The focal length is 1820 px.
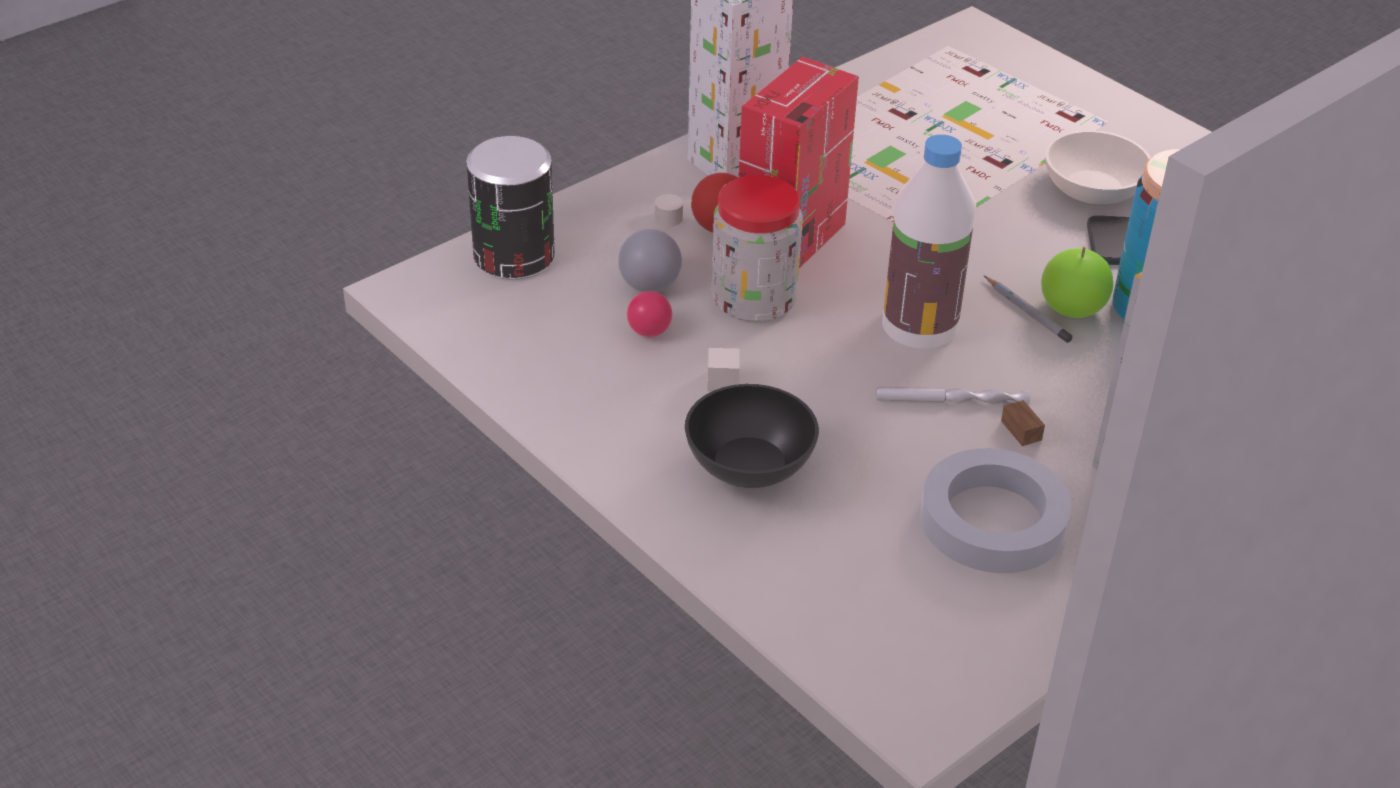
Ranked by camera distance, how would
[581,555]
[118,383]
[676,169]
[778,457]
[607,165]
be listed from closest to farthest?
[778,457], [676,169], [581,555], [118,383], [607,165]

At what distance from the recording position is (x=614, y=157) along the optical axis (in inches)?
113.98

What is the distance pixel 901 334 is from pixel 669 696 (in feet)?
2.165

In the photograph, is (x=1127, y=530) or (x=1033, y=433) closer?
(x=1127, y=530)

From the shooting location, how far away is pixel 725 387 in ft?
4.839

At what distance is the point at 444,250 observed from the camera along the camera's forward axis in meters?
1.674

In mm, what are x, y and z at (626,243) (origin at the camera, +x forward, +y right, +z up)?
(1609, -65, 133)

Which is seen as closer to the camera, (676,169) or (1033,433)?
(1033,433)

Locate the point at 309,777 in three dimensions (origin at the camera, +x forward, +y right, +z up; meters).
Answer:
(1.970, -0.422, -0.414)

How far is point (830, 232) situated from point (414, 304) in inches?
15.33

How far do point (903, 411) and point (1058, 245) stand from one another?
29.0cm

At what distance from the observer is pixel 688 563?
1.381 meters

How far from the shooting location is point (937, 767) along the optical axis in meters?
1.241

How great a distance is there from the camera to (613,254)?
167.6 centimetres

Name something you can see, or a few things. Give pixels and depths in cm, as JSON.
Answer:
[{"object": "jar", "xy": [756, 248], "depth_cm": 154.6}, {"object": "bowl", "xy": [1095, 166], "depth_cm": 179.3}]

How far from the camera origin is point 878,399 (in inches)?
59.99

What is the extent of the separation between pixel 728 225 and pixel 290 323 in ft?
3.851

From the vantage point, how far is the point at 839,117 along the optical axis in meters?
1.612
